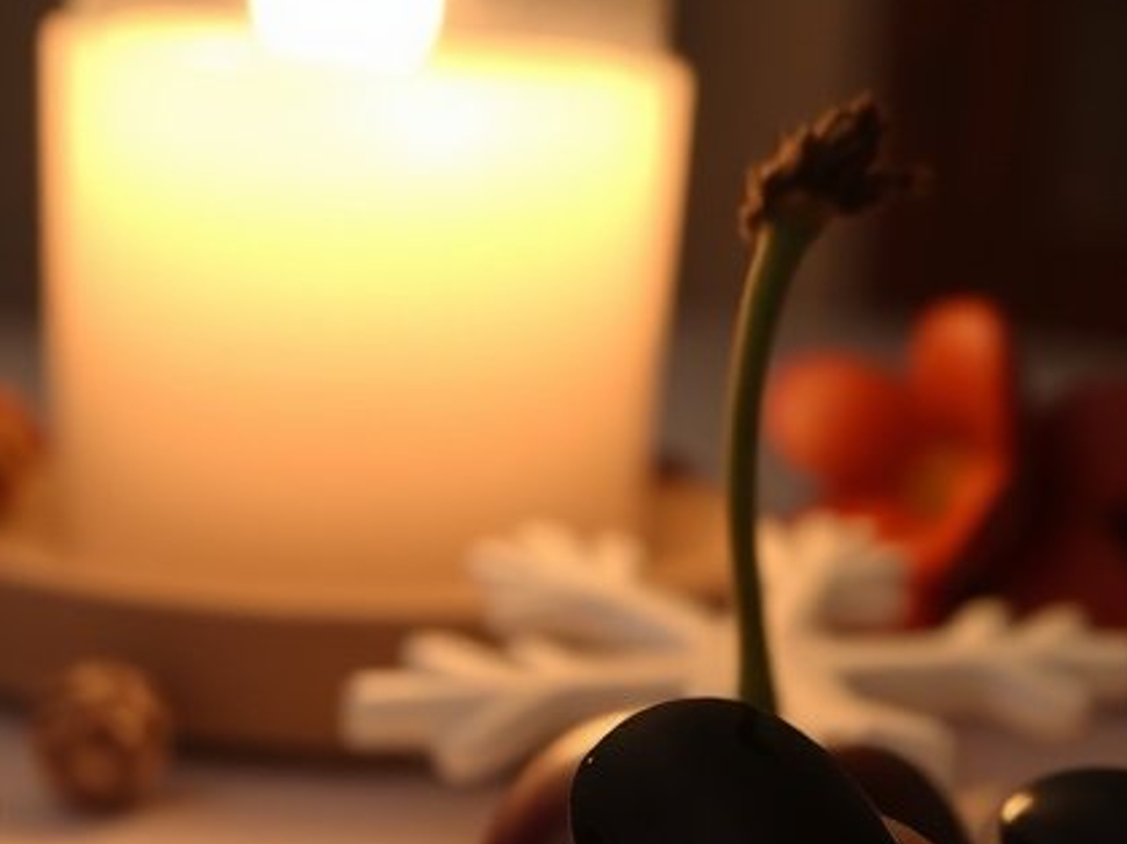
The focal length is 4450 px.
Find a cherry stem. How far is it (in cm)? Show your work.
Pixel: (746, 439)
Opposite edges: (741, 697), (767, 219)
Size in pixels = √((767 - 741)² + (697 - 219)²) = 479 px
Actual size ≈ 2.9 cm
Depth = focal length · actual size / size in pixels = 4450 · 2.9 / 479 = 26.9 cm
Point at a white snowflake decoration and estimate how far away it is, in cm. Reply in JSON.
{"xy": [689, 643], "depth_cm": 33.8}
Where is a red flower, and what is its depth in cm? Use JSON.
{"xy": [985, 471], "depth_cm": 38.0}
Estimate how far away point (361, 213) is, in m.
0.351
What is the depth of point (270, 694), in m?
0.353
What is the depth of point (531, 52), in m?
0.367
